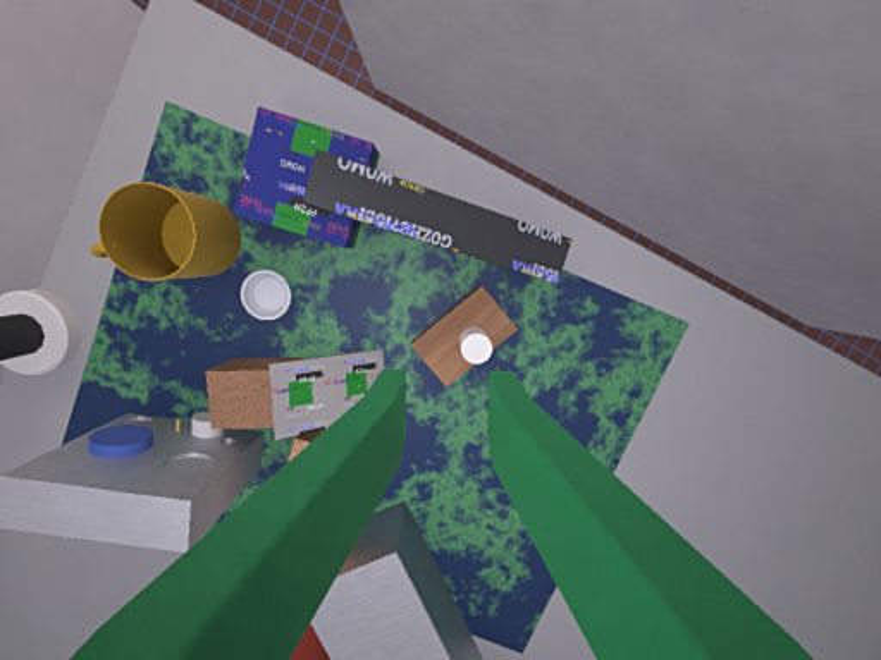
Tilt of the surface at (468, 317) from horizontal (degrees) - 1 degree
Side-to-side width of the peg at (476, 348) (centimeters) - 3 centimetres
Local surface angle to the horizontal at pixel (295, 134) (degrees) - 0 degrees
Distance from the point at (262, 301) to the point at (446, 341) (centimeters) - 20 centimetres
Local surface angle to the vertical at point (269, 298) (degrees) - 89 degrees
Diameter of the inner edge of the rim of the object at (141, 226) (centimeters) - 8 centimetres
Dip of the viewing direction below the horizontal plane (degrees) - 81 degrees
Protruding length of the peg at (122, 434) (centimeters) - 1 centimetre
